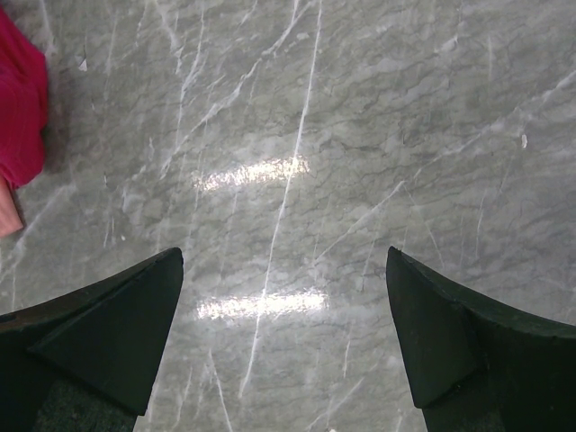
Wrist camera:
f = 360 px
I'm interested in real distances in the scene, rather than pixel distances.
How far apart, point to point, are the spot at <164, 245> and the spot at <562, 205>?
12 in

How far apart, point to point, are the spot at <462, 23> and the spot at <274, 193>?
7 in

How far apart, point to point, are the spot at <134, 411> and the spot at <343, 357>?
8 in

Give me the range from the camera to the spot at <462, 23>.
10 in

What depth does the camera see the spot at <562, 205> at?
9 in

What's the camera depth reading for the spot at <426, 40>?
10 in

